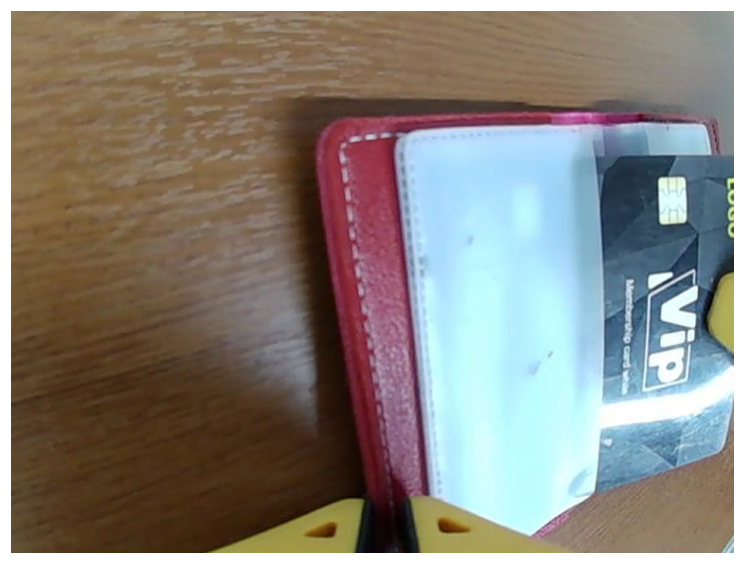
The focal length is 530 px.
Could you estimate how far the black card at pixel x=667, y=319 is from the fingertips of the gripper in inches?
roughly 2.7 in
